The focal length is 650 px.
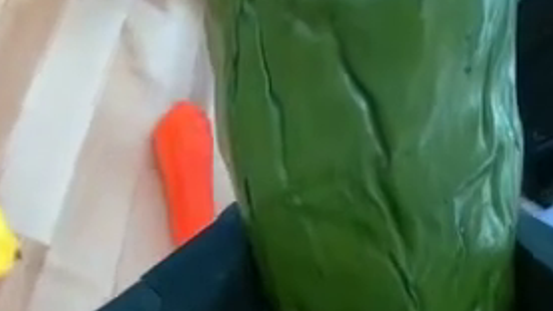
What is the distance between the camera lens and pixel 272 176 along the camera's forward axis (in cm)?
7.8

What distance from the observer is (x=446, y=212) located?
75 millimetres

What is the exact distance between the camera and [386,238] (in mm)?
75

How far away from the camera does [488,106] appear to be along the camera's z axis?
75 mm

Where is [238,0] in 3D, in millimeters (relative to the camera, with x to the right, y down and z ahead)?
(-4, -18, 76)

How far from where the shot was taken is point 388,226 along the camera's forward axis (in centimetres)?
7.5

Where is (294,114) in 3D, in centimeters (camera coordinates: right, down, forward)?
(0.2, -0.5, 7.5)

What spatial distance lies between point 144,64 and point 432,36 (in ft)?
1.498

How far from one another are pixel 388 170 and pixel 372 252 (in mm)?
10

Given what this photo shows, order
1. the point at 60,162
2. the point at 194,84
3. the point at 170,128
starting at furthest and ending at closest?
the point at 194,84, the point at 170,128, the point at 60,162

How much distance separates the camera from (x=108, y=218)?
42.1cm

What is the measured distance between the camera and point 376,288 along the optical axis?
7.7 centimetres

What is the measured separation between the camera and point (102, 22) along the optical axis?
50.0 cm

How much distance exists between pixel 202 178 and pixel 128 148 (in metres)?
0.057

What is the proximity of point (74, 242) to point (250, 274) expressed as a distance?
33.6 cm

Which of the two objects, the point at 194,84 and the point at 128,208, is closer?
the point at 128,208

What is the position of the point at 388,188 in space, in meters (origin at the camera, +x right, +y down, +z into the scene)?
(0.013, 0.004, 0.073)

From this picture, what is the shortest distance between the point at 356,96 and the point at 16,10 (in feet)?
1.423

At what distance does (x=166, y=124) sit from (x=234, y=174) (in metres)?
0.387

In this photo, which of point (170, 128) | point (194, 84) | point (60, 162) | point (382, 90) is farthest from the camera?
point (194, 84)

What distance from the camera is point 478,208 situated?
0.076 m

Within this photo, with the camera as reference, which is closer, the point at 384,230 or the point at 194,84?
the point at 384,230

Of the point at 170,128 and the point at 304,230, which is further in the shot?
the point at 170,128
